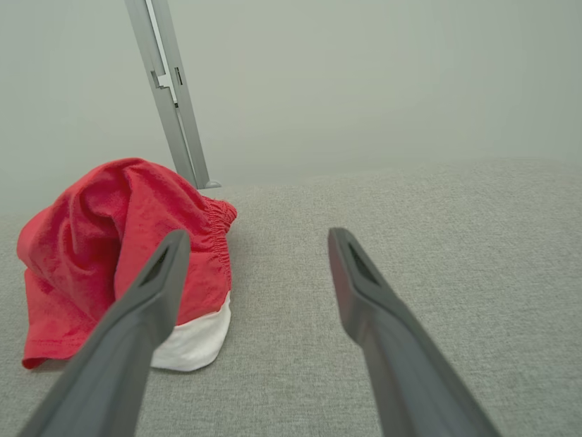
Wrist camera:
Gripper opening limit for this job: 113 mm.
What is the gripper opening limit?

113 mm

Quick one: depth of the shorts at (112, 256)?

215 mm

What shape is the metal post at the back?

It is long, straight and narrow.

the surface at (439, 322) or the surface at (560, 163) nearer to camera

the surface at (439, 322)

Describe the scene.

A red fabric garment with a white section lies on a grey textured surface, to the left of the view. Two dark gripper fingers reach in from the bottom edge. Behind is a plain pale backdrop with a grey metal post.

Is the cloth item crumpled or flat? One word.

Crumpled

